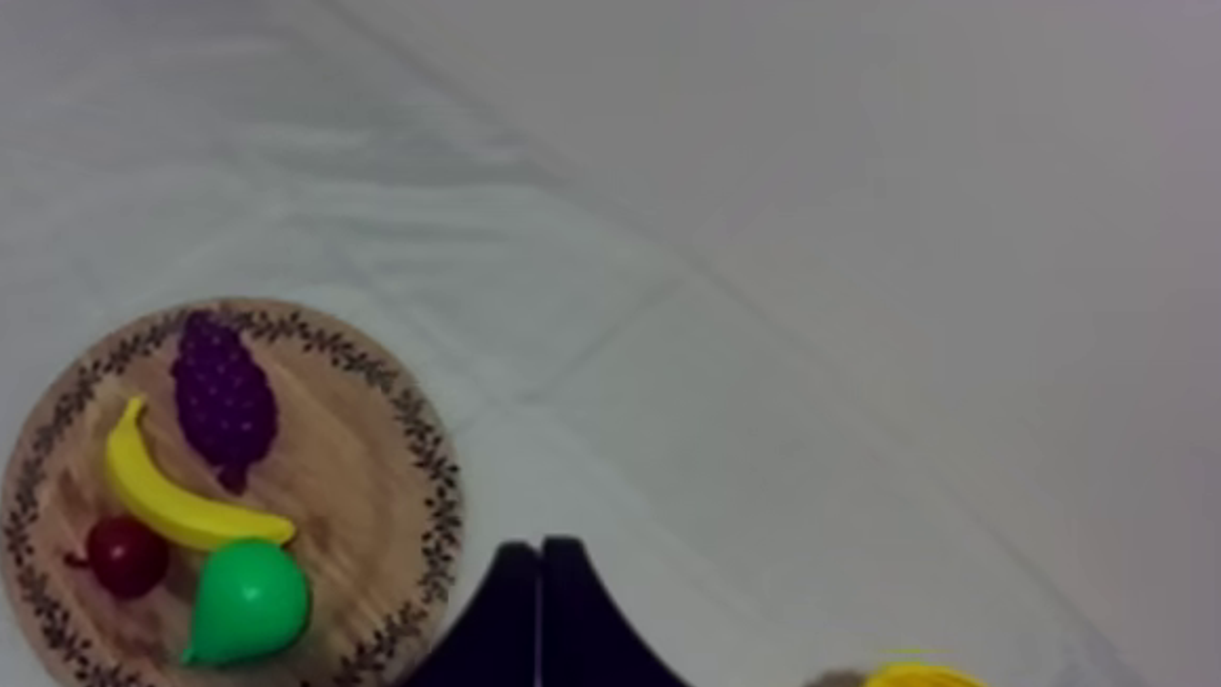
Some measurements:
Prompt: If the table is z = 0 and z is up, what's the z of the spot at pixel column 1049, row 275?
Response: 0.181m

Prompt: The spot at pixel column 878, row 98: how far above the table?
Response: 0.196m

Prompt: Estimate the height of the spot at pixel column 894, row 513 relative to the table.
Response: 0.000m

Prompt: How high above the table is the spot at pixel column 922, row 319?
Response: 0.086m

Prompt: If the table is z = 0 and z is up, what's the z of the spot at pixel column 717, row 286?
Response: 0.000m

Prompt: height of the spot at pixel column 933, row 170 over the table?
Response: 0.179m

